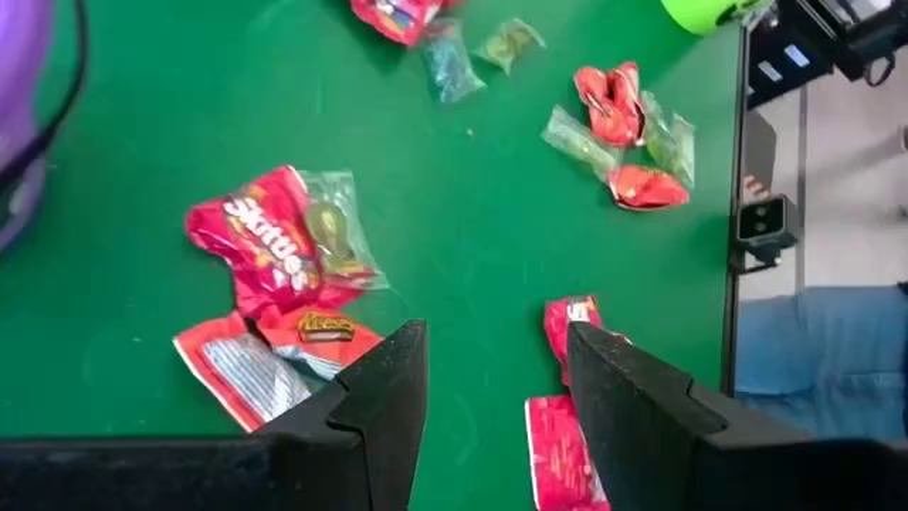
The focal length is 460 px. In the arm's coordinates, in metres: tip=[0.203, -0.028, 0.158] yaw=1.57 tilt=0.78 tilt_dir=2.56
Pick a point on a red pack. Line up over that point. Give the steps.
Red pack: pixel (270, 249)
Spot straight below the gripper: (331, 368)
Offset right in the picture ≈ -0.040 m
Offset up in the picture ≈ 0.058 m
Picture right, in the arm's axes = (cos(yaw), sin(yaw)) = (cos(1.57), sin(1.57)) = (0.001, 1.000)
Picture up, in the arm's axes = (-sin(yaw), cos(yaw)) = (-1.000, 0.001)
Move = offset right × picture right + offset up × picture up = -0.040 × (0.001, 1.000) + 0.058 × (-1.000, 0.001) = (-0.058, -0.040) m
Target = tip + move = (0.203, -0.028) + (-0.058, -0.040) = (0.145, -0.068) m
Length of the move = √((-0.058)² + (-0.040)²) = 0.070 m
Lined up before the move (within 0.02 m)? 0.070 ≥ 0.02, so no
